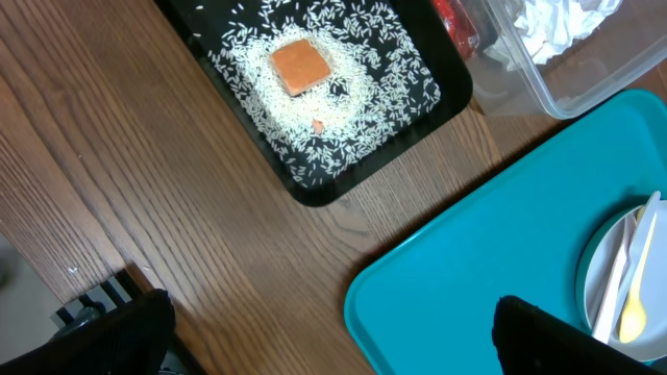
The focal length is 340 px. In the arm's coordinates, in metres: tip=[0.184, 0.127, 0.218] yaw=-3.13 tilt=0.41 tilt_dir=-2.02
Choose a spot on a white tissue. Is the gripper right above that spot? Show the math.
White tissue: pixel (554, 22)
Going straight down, the gripper lands at: (287, 201)
Error right in the picture ≈ 0.231 m
Error up in the picture ≈ 0.162 m
Picture right, in the arm's axes = (cos(yaw), sin(yaw)) = (cos(-3.13), sin(-3.13)) = (-1.000, -0.012)
Picture up, in the arm's axes = (-sin(yaw), cos(yaw)) = (0.012, -1.000)
Move = error right · picture right + error up · picture up = 0.231 · (-1.000, -0.012) + 0.162 · (0.012, -1.000) = (-0.229, -0.165) m
New position = tip + move = (0.184, 0.127) + (-0.229, -0.165) = (-0.045, -0.038) m
Length of the move = √((-0.229)² + (-0.165)²) = 0.282 m
Lined up (within 0.02 m)? 0.282 ≥ 0.02, so no
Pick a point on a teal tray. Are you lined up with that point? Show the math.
Teal tray: pixel (498, 248)
Going straight down, the gripper lands at: (287, 201)
Error right in the picture ≈ 0.222 m
Error up in the picture ≈ -0.054 m
Picture right, in the arm's axes = (cos(yaw), sin(yaw)) = (cos(-3.13), sin(-3.13)) = (-1.000, -0.012)
Picture up, in the arm's axes = (-sin(yaw), cos(yaw)) = (0.012, -1.000)
Move = error right · picture right + error up · picture up = 0.222 · (-1.000, -0.012) + (-0.054) · (0.012, -1.000) = (-0.223, 0.051) m
New position = tip + move = (0.184, 0.127) + (-0.223, 0.051) = (-0.039, 0.178) m
Length of the move = √((-0.223)² + 0.051²) = 0.229 m
Lined up (within 0.02 m)? 0.229 ≥ 0.02, so no
